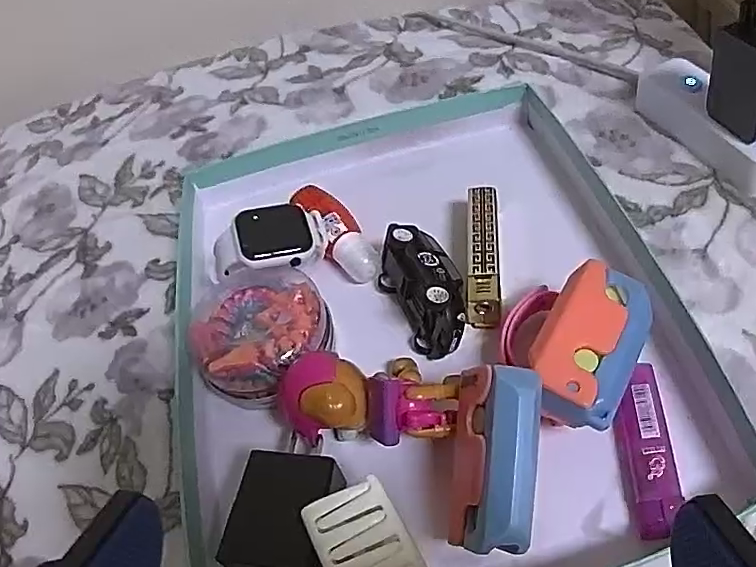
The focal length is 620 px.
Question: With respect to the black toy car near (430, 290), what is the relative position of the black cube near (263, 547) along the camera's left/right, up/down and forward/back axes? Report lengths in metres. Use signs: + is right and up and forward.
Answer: -0.065, -0.099, -0.057

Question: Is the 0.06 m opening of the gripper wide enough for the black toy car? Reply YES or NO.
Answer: YES.

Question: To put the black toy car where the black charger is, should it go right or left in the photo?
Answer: right

